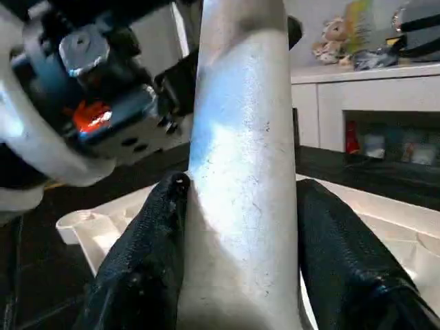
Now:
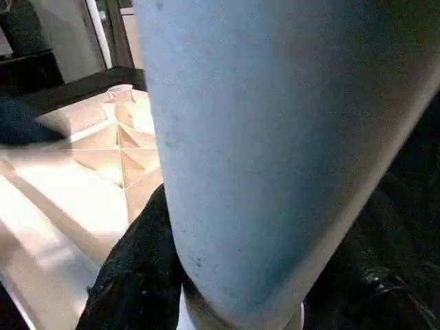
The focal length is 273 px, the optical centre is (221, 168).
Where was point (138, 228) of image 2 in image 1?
on the gripper
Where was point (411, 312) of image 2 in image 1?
on the gripper
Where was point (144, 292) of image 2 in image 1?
on the gripper
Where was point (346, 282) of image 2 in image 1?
on the gripper
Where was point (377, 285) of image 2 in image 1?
on the gripper
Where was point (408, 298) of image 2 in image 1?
on the gripper
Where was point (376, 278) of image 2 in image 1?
on the gripper
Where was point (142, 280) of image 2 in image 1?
on the gripper
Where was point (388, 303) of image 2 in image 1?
on the gripper
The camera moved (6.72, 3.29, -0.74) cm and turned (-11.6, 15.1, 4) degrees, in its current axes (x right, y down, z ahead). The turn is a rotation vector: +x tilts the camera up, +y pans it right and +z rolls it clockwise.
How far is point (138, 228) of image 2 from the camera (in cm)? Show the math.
In image 1: it moves with the camera, so can't triangulate
Depth ≈ 8.1 cm
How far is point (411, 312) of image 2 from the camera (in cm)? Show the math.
In image 1: it moves with the camera, so can't triangulate
Depth ≈ 6.0 cm
